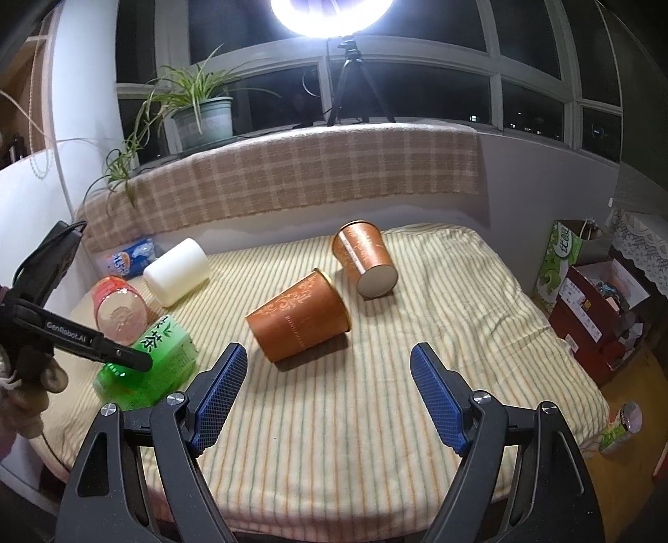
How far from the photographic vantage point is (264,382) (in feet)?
0.734

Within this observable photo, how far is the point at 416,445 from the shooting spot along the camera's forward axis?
156mm

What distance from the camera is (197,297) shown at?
1.146 feet

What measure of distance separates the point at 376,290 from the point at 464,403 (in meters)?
0.232

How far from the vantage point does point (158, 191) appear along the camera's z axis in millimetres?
399

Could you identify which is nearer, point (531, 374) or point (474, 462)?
point (474, 462)

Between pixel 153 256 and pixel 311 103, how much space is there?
948 millimetres

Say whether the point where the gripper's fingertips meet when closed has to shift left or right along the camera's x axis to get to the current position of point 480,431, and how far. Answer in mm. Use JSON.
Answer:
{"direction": "right", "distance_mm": 44}

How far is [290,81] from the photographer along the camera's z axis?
89.3 cm

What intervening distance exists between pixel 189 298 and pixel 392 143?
0.410 m

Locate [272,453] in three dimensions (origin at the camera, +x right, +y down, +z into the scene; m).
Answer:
(-0.045, 0.138, 0.164)

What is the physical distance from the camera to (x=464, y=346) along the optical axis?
8.80 inches

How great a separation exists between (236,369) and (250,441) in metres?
0.119

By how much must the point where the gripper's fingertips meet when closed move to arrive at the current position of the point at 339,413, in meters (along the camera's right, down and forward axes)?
(0.007, 0.076, 0.062)

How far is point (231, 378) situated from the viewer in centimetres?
9.8

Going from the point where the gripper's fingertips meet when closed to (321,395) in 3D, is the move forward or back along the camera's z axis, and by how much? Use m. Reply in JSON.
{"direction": "forward", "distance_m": 0.079}

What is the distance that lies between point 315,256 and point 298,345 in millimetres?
207

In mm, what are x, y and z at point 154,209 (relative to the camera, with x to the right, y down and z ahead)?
(-354, -137, 419)

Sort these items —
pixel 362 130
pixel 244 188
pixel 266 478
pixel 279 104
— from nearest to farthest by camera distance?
pixel 266 478
pixel 362 130
pixel 244 188
pixel 279 104

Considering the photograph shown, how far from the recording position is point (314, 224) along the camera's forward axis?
1.525 ft

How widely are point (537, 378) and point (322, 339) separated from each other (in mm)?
220

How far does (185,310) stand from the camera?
32.6 cm

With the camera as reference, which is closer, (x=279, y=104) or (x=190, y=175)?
(x=190, y=175)

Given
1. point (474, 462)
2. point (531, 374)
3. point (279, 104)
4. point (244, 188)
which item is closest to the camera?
point (474, 462)

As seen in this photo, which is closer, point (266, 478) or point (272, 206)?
point (266, 478)

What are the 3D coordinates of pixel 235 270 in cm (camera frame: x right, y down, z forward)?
(-15.3, -1.1, 40.1)

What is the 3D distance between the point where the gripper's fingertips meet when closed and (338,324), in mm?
103
